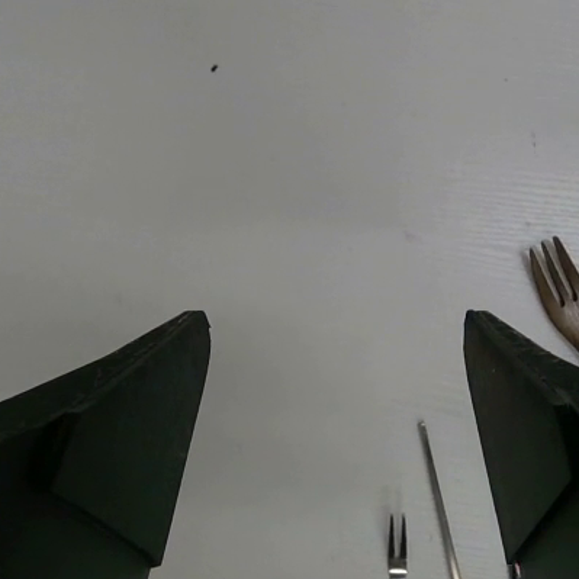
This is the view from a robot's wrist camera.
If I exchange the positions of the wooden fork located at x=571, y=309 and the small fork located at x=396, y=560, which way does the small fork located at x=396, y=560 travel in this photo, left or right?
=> right
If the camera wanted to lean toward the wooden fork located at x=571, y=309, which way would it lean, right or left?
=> right
